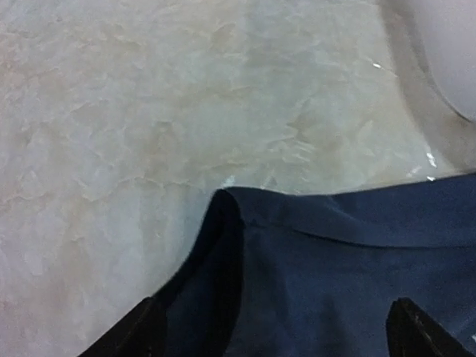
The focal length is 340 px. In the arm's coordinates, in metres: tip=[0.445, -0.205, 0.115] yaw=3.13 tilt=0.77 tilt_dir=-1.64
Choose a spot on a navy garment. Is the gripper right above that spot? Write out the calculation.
Navy garment: at (285, 288)
Where the gripper would land: (267, 289)
Offset right in the picture ≈ 0.010 m
Offset up in the picture ≈ 0.001 m
Picture right, in the arm's axes = (cos(yaw), sin(yaw)) = (cos(3.13), sin(3.13)) = (-1.000, 0.012)
Picture up, in the arm's axes = (-sin(yaw), cos(yaw)) = (-0.012, -1.000)
Move = offset right × picture right + offset up × picture up = 0.010 × (-1.000, 0.012) + 0.001 × (-0.012, -1.000) = (-0.010, -0.001) m
New position = tip + move = (0.445, -0.205) + (-0.010, -0.001) = (0.435, -0.206) m
Length of the move = √((-0.010)² + (-0.001)²) = 0.010 m
Lined up (within 0.02 m)? 0.010 < 0.02, so yes
